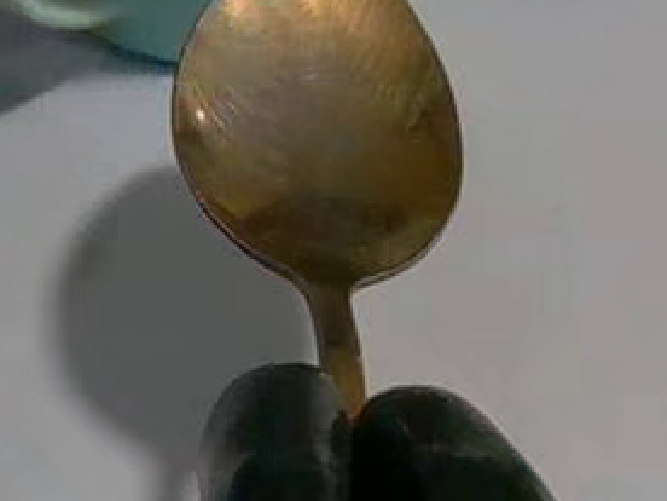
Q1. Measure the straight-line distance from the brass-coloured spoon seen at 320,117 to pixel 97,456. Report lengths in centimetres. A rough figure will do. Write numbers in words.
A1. Six centimetres.

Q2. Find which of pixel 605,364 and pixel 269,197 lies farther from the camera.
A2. Pixel 605,364.

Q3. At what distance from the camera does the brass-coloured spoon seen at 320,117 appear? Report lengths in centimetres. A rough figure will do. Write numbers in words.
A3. Thirteen centimetres.

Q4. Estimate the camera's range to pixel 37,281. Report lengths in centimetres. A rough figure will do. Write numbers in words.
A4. Fifteen centimetres.

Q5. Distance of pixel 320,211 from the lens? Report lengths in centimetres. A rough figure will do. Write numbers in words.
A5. Thirteen centimetres.

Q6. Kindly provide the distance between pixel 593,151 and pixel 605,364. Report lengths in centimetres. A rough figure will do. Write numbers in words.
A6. Five centimetres.

